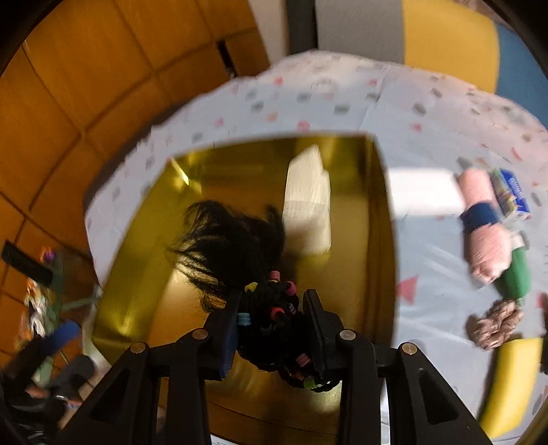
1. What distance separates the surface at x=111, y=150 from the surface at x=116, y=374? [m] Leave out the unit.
0.886
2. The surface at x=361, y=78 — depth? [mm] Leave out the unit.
354
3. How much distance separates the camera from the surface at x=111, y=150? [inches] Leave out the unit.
23.3
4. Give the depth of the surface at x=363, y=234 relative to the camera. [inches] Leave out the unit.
7.4
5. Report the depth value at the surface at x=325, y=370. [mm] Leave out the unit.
64
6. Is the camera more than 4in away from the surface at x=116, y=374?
no
